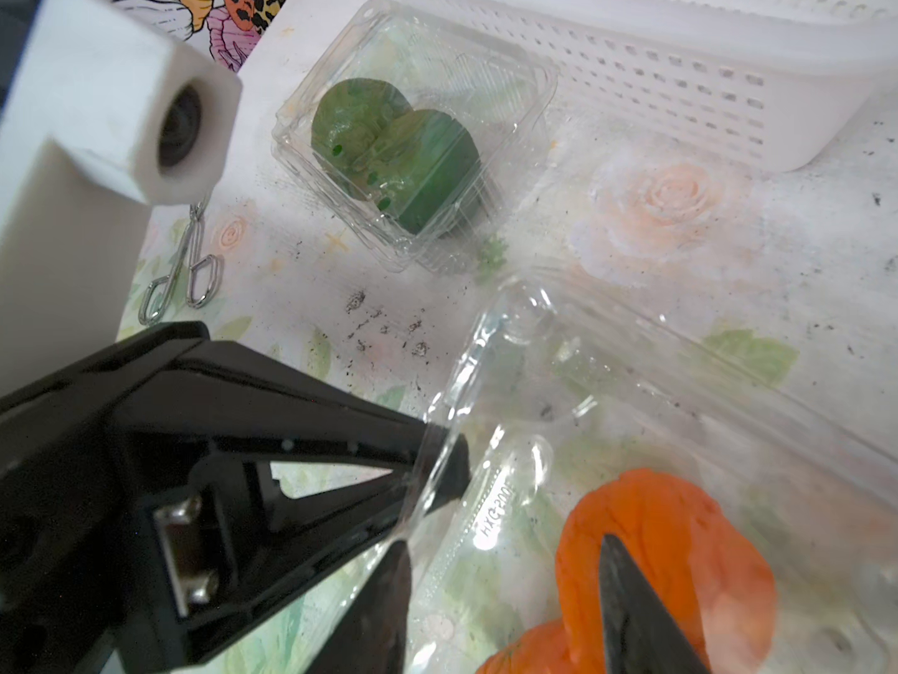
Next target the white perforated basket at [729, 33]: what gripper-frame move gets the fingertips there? right 7.0 centimetres, then up 10.3 centimetres, then forward 9.2 centimetres
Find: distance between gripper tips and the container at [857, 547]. 15.0 centimetres
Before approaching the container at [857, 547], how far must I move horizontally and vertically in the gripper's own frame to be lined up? right 13.3 centimetres, then down 5.4 centimetres
